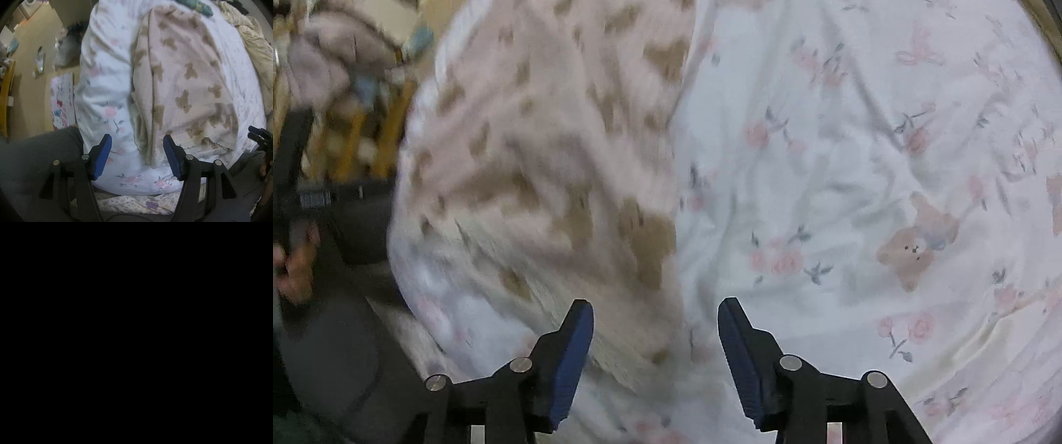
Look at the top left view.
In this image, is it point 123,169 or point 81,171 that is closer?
point 81,171

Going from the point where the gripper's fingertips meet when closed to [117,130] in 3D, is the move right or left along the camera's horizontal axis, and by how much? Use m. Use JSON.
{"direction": "left", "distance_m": 0.031}

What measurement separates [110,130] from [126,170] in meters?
0.077

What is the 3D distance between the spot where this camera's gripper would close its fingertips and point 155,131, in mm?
39

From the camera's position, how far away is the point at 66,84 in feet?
1.498

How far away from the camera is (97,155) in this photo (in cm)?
7.5

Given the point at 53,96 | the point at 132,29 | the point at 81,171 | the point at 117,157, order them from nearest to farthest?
the point at 81,171, the point at 117,157, the point at 132,29, the point at 53,96

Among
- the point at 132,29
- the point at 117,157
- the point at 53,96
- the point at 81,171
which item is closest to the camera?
the point at 81,171

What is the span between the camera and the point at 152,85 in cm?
16.5

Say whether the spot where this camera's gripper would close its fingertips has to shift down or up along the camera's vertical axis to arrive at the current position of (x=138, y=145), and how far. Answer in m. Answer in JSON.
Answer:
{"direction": "down", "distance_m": 0.025}

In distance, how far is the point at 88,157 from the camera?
2.78 inches

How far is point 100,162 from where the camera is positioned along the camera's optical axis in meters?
0.077

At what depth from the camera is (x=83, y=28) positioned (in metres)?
0.480

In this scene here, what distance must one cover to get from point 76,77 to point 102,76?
422mm

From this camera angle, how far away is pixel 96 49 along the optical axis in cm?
16.7

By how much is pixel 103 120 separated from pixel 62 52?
2.335 feet

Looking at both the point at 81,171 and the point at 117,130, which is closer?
the point at 81,171

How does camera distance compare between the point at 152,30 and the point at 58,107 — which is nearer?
the point at 152,30

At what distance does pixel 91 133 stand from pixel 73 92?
40.1 cm

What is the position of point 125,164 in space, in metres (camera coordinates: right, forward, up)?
(-0.020, 0.162, -0.093)

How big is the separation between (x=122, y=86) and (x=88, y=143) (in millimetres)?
121

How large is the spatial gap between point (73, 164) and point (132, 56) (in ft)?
0.613

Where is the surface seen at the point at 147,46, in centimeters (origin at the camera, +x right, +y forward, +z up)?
(2.1, 17.3, 11.9)

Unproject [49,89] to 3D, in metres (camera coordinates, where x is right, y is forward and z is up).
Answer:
(-0.503, 0.445, 0.121)

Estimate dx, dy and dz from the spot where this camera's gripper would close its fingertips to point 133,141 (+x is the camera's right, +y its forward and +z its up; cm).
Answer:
(-0.5, 3.5, -1.6)

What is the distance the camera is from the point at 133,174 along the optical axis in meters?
0.165

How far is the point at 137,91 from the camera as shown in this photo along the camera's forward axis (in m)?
0.165
